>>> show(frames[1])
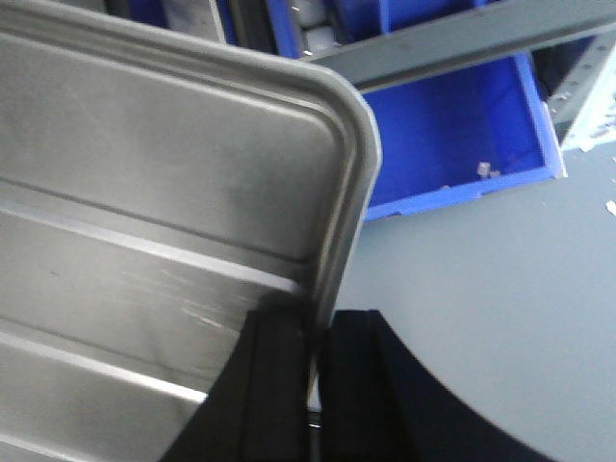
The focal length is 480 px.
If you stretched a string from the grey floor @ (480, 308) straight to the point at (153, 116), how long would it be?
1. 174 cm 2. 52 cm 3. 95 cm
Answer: 3. 95 cm
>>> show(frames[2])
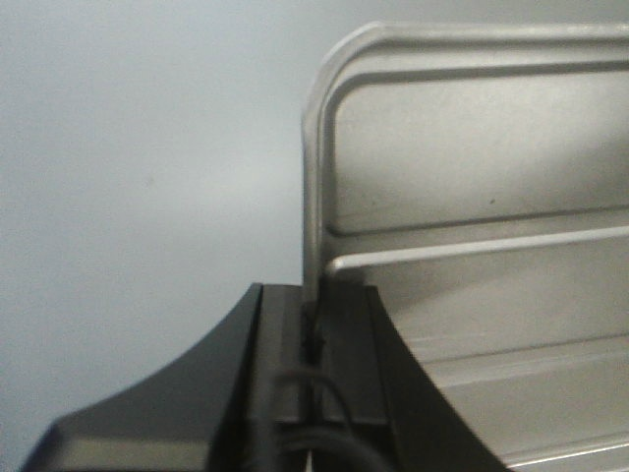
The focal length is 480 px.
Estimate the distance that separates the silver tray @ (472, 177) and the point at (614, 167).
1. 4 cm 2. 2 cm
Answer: 1. 4 cm
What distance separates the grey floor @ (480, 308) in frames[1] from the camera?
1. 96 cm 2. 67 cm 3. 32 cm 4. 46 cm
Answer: 1. 96 cm
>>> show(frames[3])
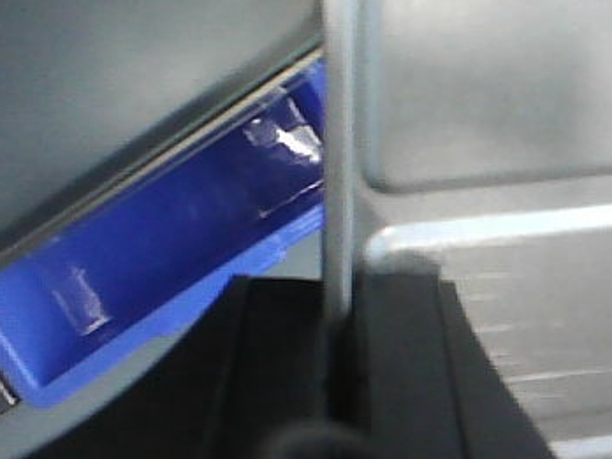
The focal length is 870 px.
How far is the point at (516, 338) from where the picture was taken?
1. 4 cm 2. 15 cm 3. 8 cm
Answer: 2. 15 cm
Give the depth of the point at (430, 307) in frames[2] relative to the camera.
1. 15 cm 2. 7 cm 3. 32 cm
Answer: 1. 15 cm
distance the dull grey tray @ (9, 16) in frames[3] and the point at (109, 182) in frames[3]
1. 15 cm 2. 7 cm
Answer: 2. 7 cm
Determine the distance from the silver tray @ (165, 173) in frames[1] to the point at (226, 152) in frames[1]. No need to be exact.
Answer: 2 cm
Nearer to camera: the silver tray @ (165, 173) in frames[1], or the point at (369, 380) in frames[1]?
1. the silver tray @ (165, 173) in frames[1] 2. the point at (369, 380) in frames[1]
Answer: 2. the point at (369, 380) in frames[1]
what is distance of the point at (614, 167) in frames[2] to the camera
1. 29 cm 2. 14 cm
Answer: 2. 14 cm
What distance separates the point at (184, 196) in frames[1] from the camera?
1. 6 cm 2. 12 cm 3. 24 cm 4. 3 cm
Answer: 2. 12 cm
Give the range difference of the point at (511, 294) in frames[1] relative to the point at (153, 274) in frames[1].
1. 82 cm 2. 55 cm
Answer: 1. 82 cm
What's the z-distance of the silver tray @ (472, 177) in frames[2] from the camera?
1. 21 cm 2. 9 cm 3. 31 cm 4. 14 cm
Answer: 4. 14 cm
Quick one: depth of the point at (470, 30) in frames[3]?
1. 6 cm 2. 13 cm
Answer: 2. 13 cm
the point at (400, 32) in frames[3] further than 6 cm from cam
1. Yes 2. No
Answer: 1. Yes
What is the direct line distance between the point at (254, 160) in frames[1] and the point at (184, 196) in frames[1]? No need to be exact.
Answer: 2 cm
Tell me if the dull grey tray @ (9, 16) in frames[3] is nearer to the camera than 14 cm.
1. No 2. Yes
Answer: 1. No
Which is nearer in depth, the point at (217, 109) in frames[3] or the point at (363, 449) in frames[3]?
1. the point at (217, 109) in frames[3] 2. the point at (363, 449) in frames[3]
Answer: 2. the point at (363, 449) in frames[3]
